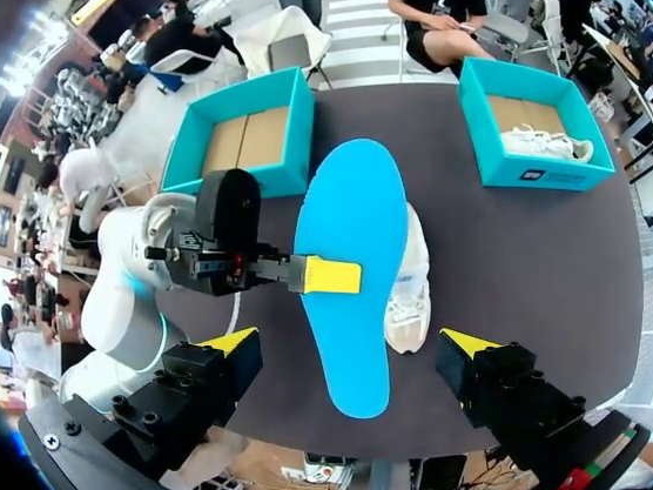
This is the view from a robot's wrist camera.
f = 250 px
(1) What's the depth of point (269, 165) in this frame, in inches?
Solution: 17 in, roughly.
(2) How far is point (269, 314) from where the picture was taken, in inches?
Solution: Depth: 21 in.
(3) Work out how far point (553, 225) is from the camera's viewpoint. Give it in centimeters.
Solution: 40 cm from the camera.
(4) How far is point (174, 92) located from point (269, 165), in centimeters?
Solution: About 310 cm.
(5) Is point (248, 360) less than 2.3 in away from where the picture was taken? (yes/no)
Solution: no
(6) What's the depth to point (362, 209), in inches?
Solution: That's 7 in.
